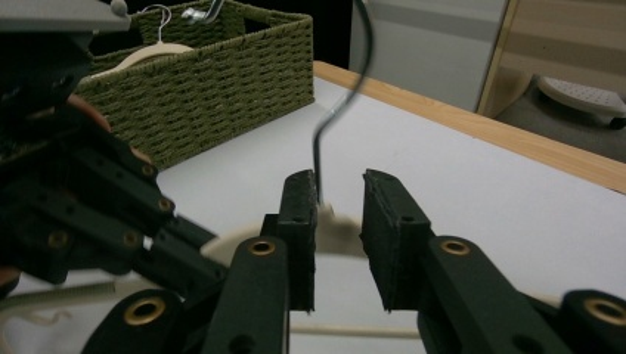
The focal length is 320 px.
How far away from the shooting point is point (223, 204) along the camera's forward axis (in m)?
0.326

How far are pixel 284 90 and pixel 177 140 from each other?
0.157 m

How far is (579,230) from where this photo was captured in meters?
0.273

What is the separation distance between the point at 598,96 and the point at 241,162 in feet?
5.987

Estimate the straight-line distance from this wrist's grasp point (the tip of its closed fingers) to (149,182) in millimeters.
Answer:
95

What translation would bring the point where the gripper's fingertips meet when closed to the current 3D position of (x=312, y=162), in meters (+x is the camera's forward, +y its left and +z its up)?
(0.260, 0.009, 0.022)

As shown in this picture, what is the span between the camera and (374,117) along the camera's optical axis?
0.443 metres

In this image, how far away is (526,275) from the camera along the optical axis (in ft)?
0.798

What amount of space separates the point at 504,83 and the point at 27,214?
1688mm

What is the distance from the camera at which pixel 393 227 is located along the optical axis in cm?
7.5

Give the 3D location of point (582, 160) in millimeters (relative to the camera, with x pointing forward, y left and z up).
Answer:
(377, -320, 20)

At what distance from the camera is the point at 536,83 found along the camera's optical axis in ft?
5.682

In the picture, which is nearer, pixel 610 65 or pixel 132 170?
pixel 132 170

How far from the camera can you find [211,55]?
0.354 metres

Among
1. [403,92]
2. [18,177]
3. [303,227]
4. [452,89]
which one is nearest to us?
[303,227]

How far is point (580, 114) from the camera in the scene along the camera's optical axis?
1.542 m

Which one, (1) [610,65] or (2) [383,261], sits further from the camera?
(1) [610,65]

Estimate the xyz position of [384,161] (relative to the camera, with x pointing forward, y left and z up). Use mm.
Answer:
(366, -82, 17)

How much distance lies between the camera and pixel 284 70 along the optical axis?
42.6 cm

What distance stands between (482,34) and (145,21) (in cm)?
123.4

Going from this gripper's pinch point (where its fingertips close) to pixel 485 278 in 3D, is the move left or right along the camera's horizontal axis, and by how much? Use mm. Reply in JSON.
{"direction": "right", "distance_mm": 22}

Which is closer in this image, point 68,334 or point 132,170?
point 132,170

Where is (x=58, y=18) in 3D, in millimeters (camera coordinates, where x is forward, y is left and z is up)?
(103, 82, 51)

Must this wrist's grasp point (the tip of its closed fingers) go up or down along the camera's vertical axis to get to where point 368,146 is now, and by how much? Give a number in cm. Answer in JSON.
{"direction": "up", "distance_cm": 4.3}

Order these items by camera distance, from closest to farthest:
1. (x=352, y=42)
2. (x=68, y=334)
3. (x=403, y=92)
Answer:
(x=68, y=334)
(x=403, y=92)
(x=352, y=42)

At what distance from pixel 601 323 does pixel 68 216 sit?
0.503 feet

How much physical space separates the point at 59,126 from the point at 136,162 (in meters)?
0.032
